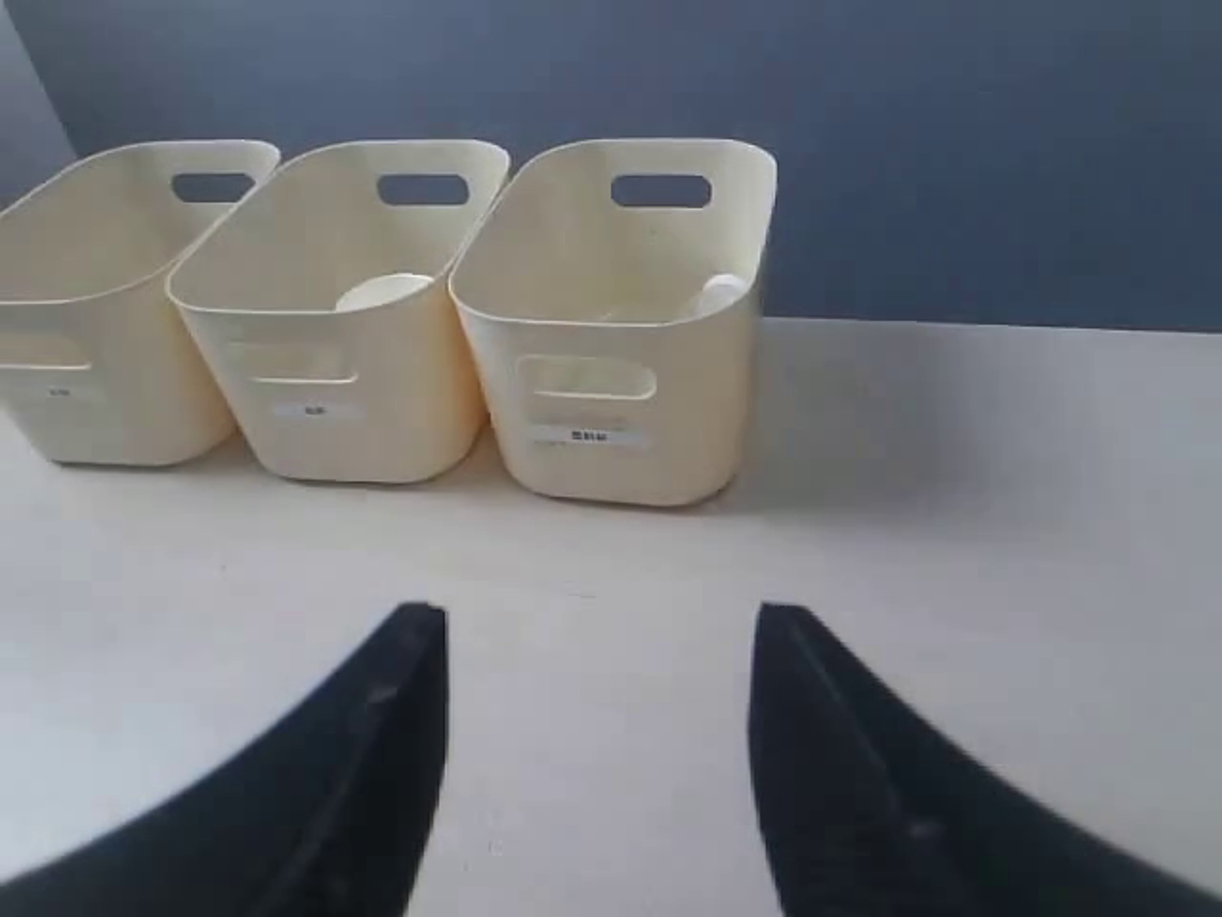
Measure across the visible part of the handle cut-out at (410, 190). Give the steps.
True size: about 7.5 cm
Endpoints: (379, 190), (468, 190)
Size in pixels = 468 - 379 = 89 px
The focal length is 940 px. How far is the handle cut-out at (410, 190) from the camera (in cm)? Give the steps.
Distance from the camera = focal length * true size / size in pixels = 940 * 7.5 / 89 = 79.2 cm
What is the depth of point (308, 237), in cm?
72.4
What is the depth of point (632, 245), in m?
0.724
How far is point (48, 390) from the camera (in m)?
0.619
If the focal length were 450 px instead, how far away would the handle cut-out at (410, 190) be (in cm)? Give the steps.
Distance from the camera = focal length * true size / size in pixels = 450 * 7.5 / 89 = 37.9 cm
